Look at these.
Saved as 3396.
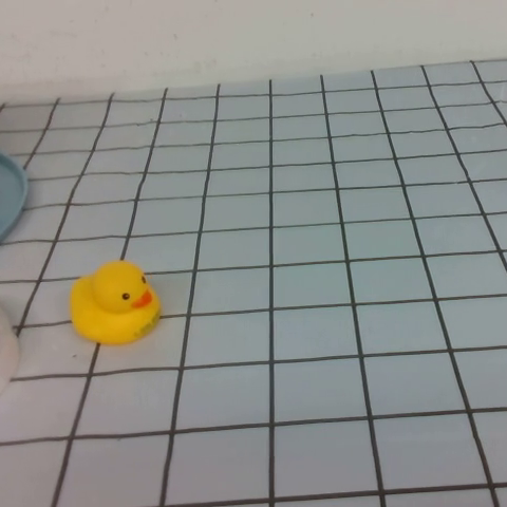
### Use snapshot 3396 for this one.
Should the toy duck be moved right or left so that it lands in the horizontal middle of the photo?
right

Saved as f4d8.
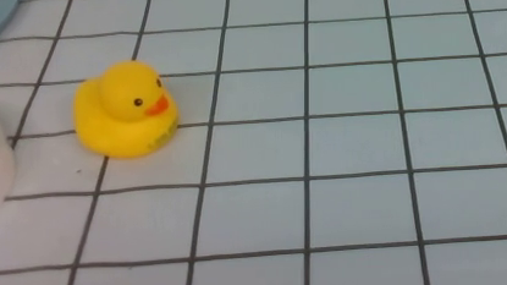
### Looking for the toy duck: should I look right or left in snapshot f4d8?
left

